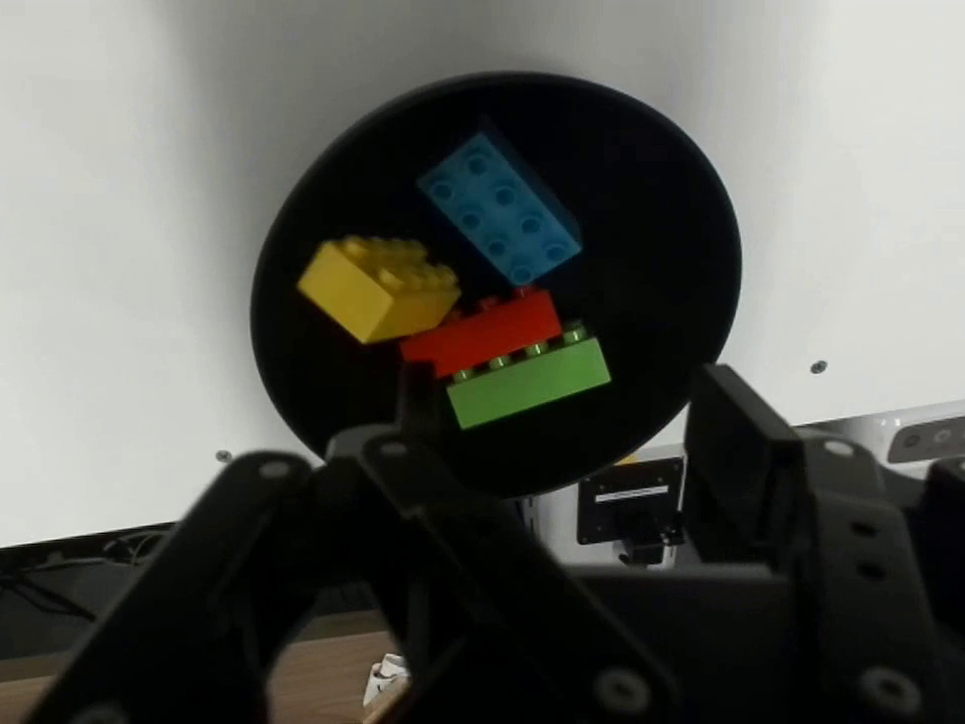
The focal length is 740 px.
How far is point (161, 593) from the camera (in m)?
0.088
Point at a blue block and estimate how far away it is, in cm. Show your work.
Pixel: (502, 211)
Edge pixels: (450, 153), (556, 267)
Apparent size = √((556 - 450)² + (267 - 153)²) = 156 px
True size ≈ 5.8 cm
Distance from the camera = focal length × true size / apparent size = 740 × 5.8 / 156 = 27.5 cm
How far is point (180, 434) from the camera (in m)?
0.353
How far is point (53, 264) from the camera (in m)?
0.297
